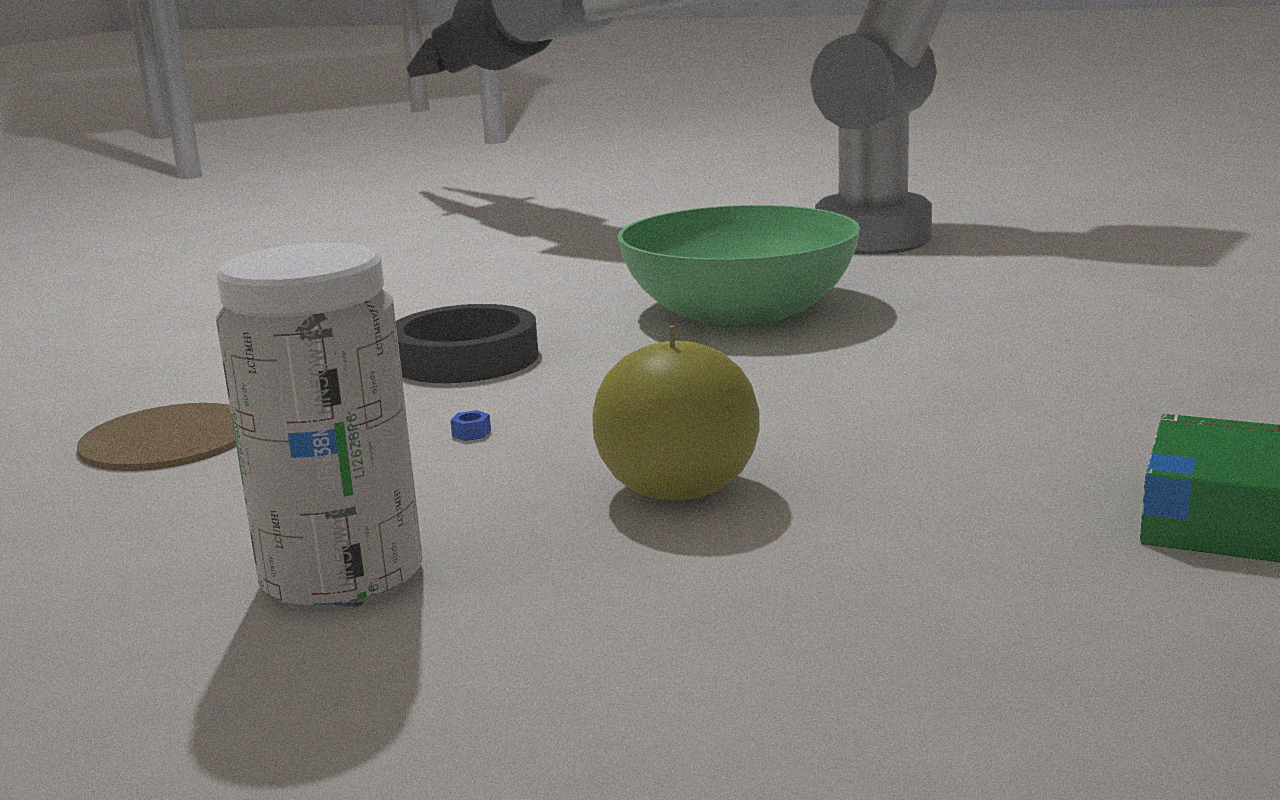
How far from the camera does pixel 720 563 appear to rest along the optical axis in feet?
1.957

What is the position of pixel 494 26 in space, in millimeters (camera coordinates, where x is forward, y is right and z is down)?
(1155, -123, -317)

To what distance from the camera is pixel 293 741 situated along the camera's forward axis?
1.582 ft

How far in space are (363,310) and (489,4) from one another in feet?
2.235

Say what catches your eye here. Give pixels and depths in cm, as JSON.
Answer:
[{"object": "nut", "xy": [470, 425], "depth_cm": 75.0}]

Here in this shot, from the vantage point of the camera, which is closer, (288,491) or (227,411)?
(288,491)

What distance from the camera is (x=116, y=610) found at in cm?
58.3

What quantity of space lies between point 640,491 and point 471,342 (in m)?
0.237

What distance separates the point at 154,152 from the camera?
1819 mm

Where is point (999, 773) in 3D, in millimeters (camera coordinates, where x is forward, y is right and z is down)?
(444, 117, 122)

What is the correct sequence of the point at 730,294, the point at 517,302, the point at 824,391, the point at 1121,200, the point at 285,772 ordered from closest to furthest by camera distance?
the point at 285,772 < the point at 824,391 < the point at 730,294 < the point at 517,302 < the point at 1121,200

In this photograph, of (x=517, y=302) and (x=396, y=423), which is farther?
(x=517, y=302)

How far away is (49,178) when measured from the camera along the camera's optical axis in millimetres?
1662

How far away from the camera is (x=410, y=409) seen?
80.6cm

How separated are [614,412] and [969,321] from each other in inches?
14.63

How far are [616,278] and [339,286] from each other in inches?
21.70

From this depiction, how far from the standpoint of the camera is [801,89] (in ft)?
6.888

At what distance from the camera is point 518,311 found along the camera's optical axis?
2.973 feet
